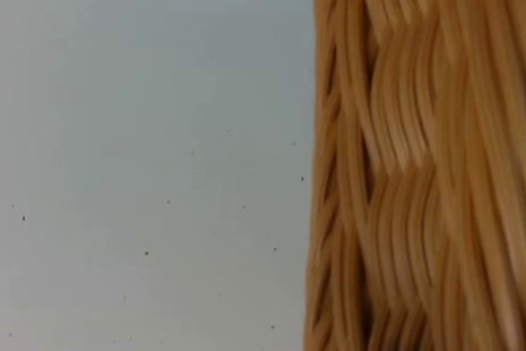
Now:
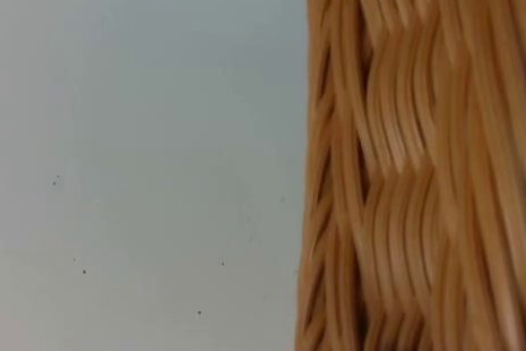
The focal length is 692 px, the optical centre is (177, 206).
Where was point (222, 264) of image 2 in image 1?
[171, 202]
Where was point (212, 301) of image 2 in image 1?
[161, 241]
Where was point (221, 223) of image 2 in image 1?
[168, 161]
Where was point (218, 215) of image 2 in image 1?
[165, 152]
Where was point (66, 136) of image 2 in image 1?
[0, 74]
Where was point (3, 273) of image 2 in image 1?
out of view
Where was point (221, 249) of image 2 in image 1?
[169, 187]
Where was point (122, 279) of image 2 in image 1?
[67, 222]
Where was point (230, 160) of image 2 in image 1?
[175, 94]
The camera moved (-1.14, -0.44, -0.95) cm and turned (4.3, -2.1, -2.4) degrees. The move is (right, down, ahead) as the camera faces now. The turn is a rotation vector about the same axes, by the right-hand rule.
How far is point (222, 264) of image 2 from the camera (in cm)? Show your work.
Same point in image 1: (171, 202)
Lens distortion: small
Without the rotation = (171, 202) rotated by (-4.3, 2.1, 2.4) degrees = (195, 254)
Disparity in x = 195 - 222 = -27 px
Pixels from centre = 195 - 177 = 18 px
Depth = (focal length * move right - pixels from centre * move ahead) / disparity = (692 * (-1.14) - 18 * (-0.95)) / (-27) = (-788.88 - (-17.1)) / (-27) = -771.78 / (-27) = 28.6 cm
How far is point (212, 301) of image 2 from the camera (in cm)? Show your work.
Same point in image 1: (161, 241)
Lens distortion: small
Without the rotation = (161, 241) rotated by (-4.3, 2.1, 2.4) degrees = (184, 293)
Disparity in x = 184 - 212 = -28 px
Pixels from centre = 184 - 177 = 7 px
Depth = (focal length * move right - pixels from centre * move ahead) / disparity = (692 * (-1.14) - 7 * (-0.95)) / (-28) = (-788.88 - (-6.65)) / (-28) = -782.23 / (-28) = 27.9 cm
